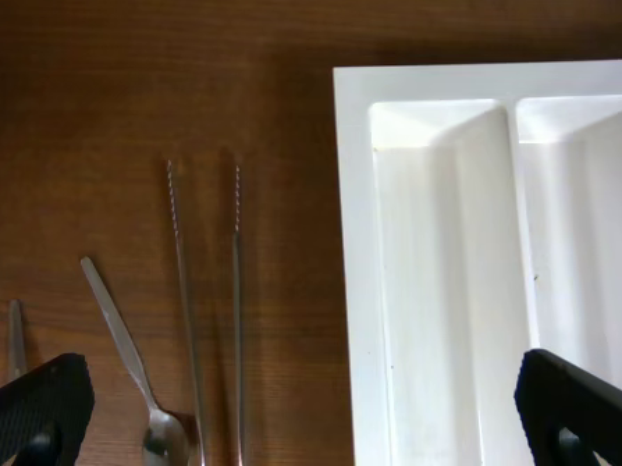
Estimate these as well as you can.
(1) Say right or left: where are the gripper jaws relative to the spoon @ (164, 443) in the photo?
Solution: right
(2) hey, quick one: which side does the thin utensil @ (177, 230) need to scoot toward to be centred horizontally in the picture?
Solution: right
(3) In the camera frame, which vertical direction should the end effector take to avoid the spoon @ (164, 443): down or up?
Solution: up
